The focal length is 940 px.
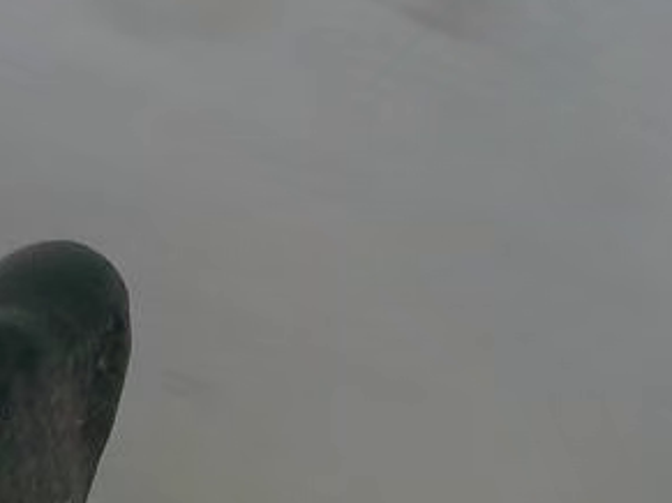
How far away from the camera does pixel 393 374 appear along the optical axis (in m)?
0.357

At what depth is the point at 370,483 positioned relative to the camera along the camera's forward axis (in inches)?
14.76

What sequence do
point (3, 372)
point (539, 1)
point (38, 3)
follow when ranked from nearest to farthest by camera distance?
point (3, 372) < point (539, 1) < point (38, 3)

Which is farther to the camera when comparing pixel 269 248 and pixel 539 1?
pixel 269 248

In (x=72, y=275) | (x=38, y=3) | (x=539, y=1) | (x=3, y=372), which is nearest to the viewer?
(x=3, y=372)

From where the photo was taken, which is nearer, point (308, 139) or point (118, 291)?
point (118, 291)

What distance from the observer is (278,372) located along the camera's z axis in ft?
1.217

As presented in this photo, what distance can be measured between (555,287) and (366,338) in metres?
0.074

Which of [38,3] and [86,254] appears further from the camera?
[38,3]

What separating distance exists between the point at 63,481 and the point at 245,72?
26.6 cm

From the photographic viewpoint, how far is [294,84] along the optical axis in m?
0.332

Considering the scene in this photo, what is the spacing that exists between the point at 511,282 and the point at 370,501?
0.364ft

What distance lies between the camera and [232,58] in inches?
13.20

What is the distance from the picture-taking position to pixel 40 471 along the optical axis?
0.076 meters

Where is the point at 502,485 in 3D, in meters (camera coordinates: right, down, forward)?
(0.062, 0.088, 0.355)

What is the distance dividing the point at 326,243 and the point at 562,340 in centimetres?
9.1

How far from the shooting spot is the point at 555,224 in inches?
12.58

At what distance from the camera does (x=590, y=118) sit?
305 mm

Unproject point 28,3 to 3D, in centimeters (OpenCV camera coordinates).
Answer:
(-11.5, -9.3, 35.1)

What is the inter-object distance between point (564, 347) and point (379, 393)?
7.3 cm

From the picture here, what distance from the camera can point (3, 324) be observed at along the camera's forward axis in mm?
74

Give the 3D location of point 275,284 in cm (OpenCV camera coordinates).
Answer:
(-2.3, 1.2, 35.9)

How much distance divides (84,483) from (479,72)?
0.802 ft
